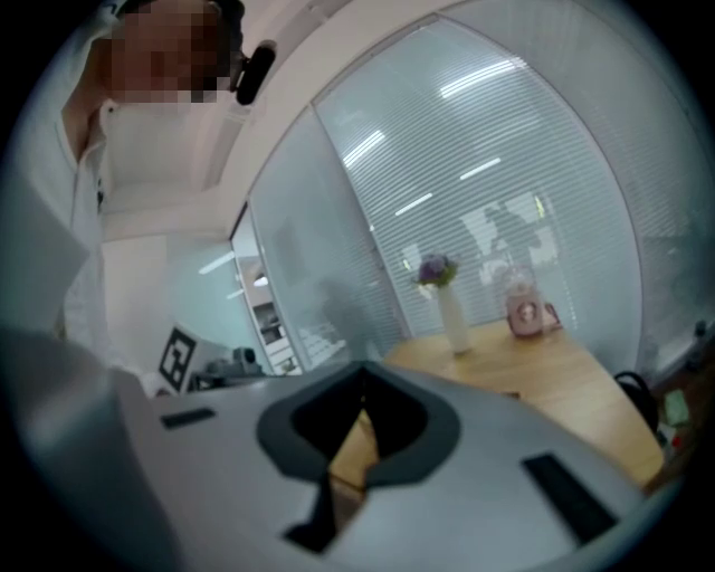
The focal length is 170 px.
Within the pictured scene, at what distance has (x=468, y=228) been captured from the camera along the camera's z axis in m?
0.550

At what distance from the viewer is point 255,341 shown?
5.955ft

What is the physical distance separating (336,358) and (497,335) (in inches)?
36.40

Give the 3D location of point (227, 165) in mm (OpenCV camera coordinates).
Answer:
(-1905, -1676, 1724)

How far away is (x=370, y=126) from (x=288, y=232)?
83.2 centimetres

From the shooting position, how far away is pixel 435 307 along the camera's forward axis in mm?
671

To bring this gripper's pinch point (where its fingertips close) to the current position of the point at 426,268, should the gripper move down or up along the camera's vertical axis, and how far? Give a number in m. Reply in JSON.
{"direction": "up", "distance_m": 0.093}

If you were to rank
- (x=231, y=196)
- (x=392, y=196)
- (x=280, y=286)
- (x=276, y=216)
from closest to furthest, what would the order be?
(x=392, y=196)
(x=276, y=216)
(x=280, y=286)
(x=231, y=196)

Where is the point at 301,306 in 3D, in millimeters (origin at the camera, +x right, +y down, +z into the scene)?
(-436, 169, 1173)

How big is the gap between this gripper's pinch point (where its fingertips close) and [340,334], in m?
0.938

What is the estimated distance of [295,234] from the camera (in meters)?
1.067

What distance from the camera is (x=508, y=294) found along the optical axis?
380mm

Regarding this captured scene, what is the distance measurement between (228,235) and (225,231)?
0.136 meters

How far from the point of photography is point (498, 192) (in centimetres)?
45.9

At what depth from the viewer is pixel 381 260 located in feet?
2.479

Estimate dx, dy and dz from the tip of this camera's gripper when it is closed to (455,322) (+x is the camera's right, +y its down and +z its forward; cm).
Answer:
(27.7, 5.9, 33.4)

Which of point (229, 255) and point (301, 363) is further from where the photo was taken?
point (229, 255)

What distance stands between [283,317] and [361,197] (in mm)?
1142

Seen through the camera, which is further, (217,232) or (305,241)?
(217,232)

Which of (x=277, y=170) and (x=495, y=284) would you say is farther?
(x=277, y=170)

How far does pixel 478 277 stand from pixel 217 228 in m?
2.841

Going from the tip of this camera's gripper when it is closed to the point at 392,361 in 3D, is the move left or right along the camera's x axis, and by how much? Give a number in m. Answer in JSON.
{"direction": "right", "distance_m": 0.119}

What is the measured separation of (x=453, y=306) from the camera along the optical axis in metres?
0.442

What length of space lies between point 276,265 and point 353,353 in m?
0.904

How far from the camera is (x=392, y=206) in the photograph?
693mm

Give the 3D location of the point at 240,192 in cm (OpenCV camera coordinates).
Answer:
(-132.0, -99.6, 148.2)

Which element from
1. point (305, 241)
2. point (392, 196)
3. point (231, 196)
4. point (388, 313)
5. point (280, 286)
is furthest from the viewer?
point (231, 196)
